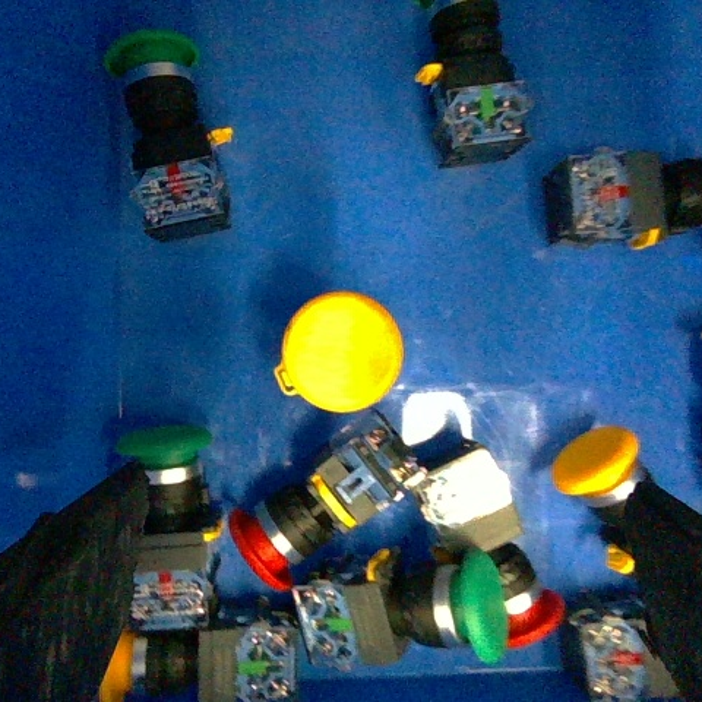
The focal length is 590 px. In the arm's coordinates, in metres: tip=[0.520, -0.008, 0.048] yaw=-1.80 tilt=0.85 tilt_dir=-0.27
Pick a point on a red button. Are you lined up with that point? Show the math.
Red button: at (303, 521)
Where the gripper would land if lowered vertically: (331, 521)
Gap right in the image ≈ -0.010 m
Gap up in the image ≈ 0.001 m
Image right, in the arm's axes = (cos(yaw), sin(yaw)) = (cos(-1.80), sin(-1.80)) = (-0.227, -0.974)
Image up, in the arm's axes = (-sin(yaw), cos(yaw)) = (0.974, -0.227)
Move = gap right · image right + gap up · image up = -0.010 · (-0.227, -0.974) + 0.001 · (0.974, -0.227) = (0.003, 0.010) m
Goal = tip + move = (0.520, -0.008) + (0.003, 0.010) = (0.523, 0.002) m
Length of the move = √(0.003² + 0.010²) = 0.010 m
Lined up (within 0.02 m)? 0.010 < 0.02, so yes
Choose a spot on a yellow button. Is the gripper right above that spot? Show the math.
Yellow button: at (342, 353)
Where the gripper would land if lowered vertically: (331, 521)
Gap right in the image ≈ -0.002 m
Gap up in the image ≈ 0.048 m
Image right, in the arm's axes = (cos(yaw), sin(yaw)) = (cos(-1.80), sin(-1.80)) = (-0.227, -0.974)
Image up, in the arm's axes = (-sin(yaw), cos(yaw)) = (0.974, -0.227)
Move = gap right · image right + gap up · image up = -0.002 · (-0.227, -0.974) + 0.048 · (0.974, -0.227) = (0.047, -0.009) m
Goal = tip + move = (0.520, -0.008) + (0.047, -0.009) = (0.567, -0.017) m
Length of the move = √(0.047² + (-0.009)²) = 0.048 m
Lined up (within 0.02 m)? 0.048 ≥ 0.02, so no
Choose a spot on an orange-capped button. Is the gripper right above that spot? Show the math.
Orange-capped button: at (595, 462)
Where the gripper would land if lowered vertically: (331, 521)
Gap right in the image ≈ 0.104 m
Gap up in the image ≈ 0.025 m
Image right, in the arm's axes = (cos(yaw), sin(yaw)) = (cos(-1.80), sin(-1.80)) = (-0.227, -0.974)
Image up, in the arm's axes = (-sin(yaw), cos(yaw)) = (0.974, -0.227)
Move = gap right · image right + gap up · image up = 0.104 · (-0.227, -0.974) + 0.025 · (0.974, -0.227) = (0.001, -0.107) m
Goal = tip + move = (0.520, -0.008) + (0.001, -0.107) = (0.521, -0.115) m
Length of the move = √(0.001² + (-0.107)²) = 0.107 m
Lined up (within 0.02 m)? 0.107 ≥ 0.02, so no
